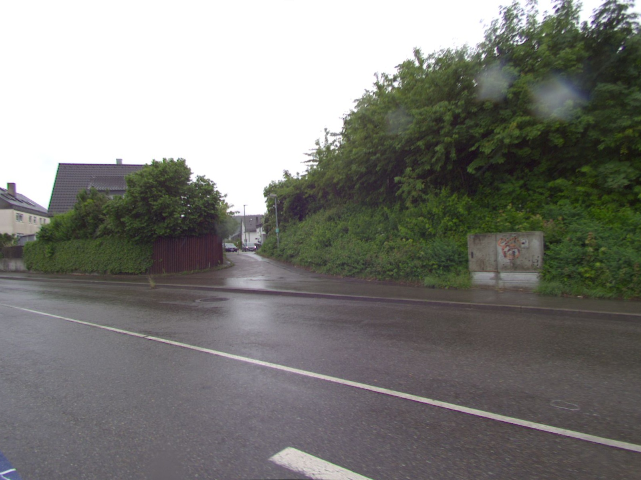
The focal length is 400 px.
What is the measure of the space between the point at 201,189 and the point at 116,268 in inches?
227

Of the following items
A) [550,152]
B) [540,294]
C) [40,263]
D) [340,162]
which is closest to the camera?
[540,294]

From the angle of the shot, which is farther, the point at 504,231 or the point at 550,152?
the point at 550,152

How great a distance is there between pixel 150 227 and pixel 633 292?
17315 mm

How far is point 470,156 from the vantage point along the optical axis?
15.4m

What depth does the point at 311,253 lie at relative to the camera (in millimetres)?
18409

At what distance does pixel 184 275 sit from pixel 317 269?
629 cm

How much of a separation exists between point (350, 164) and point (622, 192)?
33.2ft

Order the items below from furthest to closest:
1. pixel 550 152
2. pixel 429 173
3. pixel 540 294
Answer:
pixel 429 173 → pixel 550 152 → pixel 540 294

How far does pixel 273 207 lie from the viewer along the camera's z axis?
29.5m

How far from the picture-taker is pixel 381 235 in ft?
51.6

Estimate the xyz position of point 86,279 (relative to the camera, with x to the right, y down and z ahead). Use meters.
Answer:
(-12.27, 2.00, 20.14)

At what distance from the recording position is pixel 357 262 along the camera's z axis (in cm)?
1503

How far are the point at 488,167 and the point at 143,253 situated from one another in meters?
15.4

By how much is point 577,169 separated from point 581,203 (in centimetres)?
189

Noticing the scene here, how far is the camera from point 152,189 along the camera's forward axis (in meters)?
17.5

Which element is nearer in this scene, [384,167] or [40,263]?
[384,167]

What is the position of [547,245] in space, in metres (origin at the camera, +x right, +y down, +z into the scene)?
(6.41, 0.14, 11.82)

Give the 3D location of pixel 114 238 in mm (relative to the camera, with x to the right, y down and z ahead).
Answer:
(-10361, -80, 19414)

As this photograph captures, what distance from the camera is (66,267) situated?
21.4 m

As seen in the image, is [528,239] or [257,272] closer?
[528,239]

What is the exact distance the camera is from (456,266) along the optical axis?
12.7m

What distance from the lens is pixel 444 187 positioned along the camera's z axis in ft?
45.7
